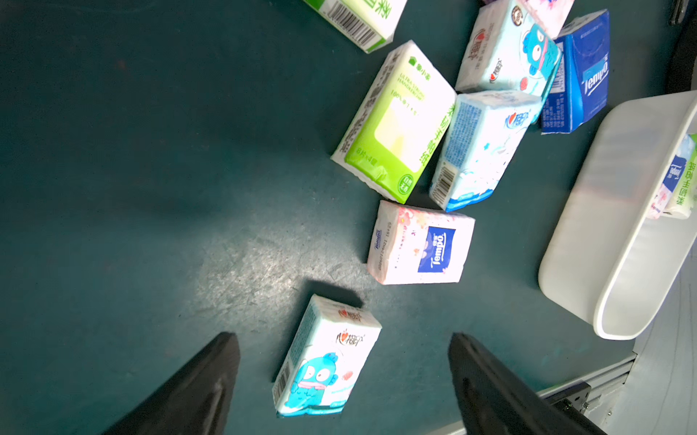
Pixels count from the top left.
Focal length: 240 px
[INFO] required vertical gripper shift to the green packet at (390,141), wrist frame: up 0.059 m
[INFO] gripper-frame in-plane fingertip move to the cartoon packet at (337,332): left 0.005 m and down 0.050 m
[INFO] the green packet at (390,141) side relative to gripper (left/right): right
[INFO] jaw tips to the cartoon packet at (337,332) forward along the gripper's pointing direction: 0.046 m
